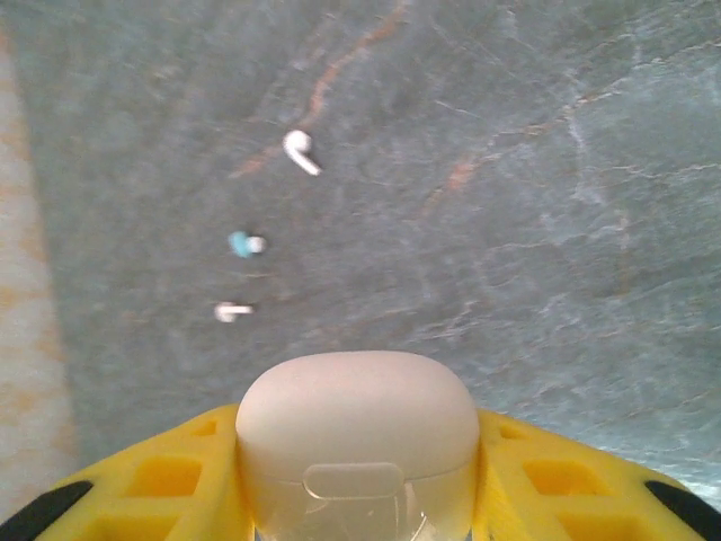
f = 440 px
- What distance separates the spot at (418, 337) from the camera?
- 27.3 centimeters
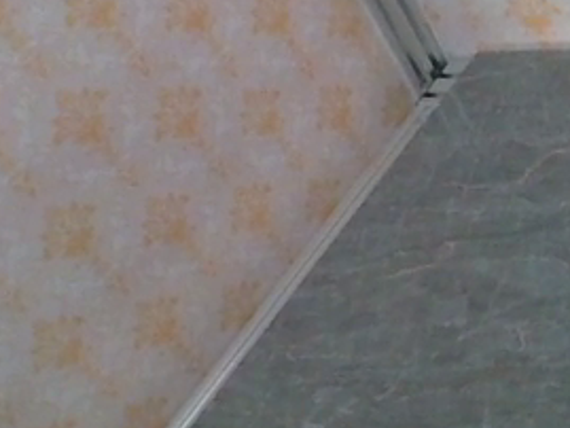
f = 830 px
- What distance separates the spot at (100, 393) from the camera?
- 72.2 centimeters
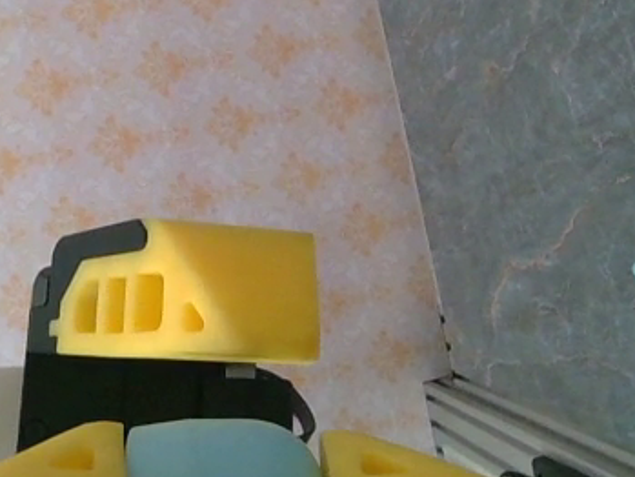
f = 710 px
- What distance separates the spot at (561, 295) from the camera?
- 53.5 centimeters
